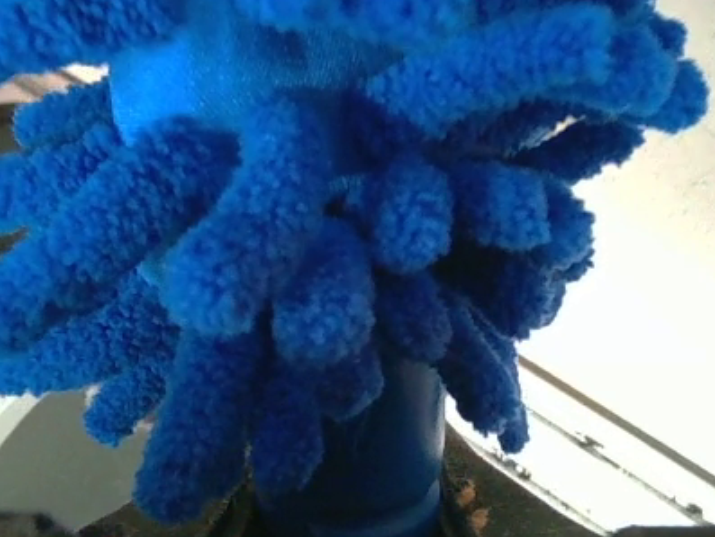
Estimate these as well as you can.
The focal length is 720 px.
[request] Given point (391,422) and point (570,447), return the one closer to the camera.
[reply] point (391,422)
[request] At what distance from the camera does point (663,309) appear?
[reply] approximately 31.2 cm
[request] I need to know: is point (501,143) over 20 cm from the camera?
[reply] no
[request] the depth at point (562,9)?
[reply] approximately 6.8 cm
